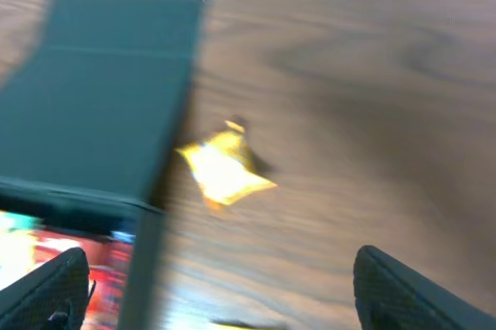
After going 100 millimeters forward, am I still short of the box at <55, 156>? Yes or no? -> Yes.
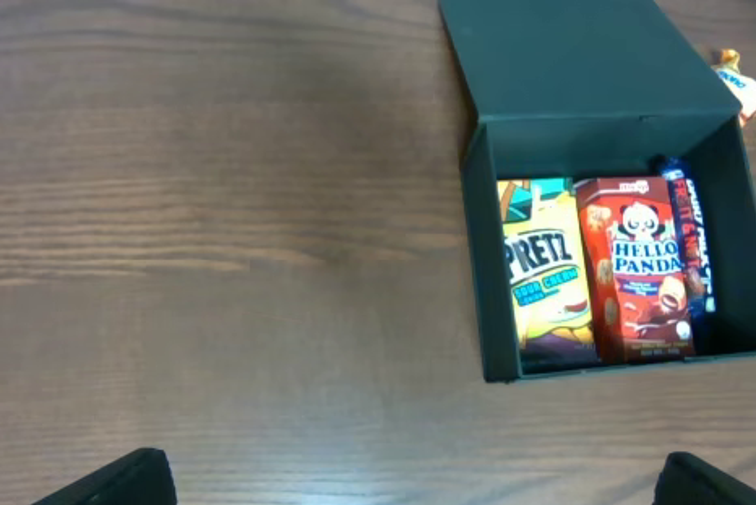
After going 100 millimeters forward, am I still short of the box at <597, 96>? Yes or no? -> Yes.
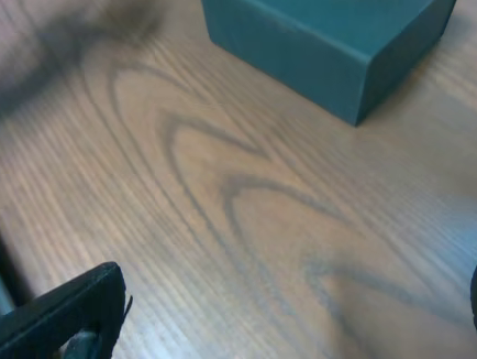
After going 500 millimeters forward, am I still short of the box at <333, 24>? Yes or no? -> No.
